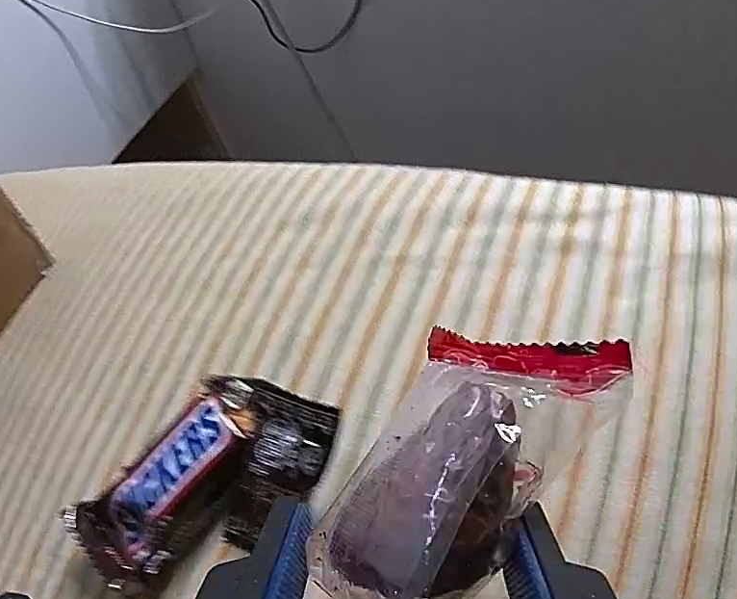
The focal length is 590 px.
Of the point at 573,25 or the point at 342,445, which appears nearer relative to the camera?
the point at 342,445

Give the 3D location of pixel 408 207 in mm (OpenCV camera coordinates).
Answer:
(16, -37, 235)

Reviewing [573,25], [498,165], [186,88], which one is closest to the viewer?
[573,25]

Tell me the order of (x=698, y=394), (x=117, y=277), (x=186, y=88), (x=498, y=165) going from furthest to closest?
(x=186, y=88)
(x=498, y=165)
(x=117, y=277)
(x=698, y=394)

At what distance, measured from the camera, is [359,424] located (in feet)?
0.594

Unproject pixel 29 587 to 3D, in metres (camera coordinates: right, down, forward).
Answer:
(-0.124, 0.099, 0.169)

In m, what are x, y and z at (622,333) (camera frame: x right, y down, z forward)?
(0.081, 0.010, 0.176)

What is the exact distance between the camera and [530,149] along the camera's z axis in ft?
1.989

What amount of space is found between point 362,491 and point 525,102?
543 millimetres

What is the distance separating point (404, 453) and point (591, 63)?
512 millimetres

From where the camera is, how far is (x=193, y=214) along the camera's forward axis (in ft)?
0.883

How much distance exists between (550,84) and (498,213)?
386 mm

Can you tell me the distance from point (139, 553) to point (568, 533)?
124 millimetres

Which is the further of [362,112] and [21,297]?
[362,112]

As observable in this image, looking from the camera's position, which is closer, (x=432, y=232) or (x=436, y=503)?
(x=436, y=503)

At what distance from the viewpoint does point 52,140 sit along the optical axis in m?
0.520

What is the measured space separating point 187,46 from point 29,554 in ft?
2.085

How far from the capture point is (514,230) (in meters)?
0.214

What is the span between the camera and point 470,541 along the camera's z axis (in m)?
0.091

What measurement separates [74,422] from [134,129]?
19.72 inches

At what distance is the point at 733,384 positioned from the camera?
15.4 centimetres

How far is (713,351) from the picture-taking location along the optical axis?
0.163 m

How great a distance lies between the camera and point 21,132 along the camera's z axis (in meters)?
0.484
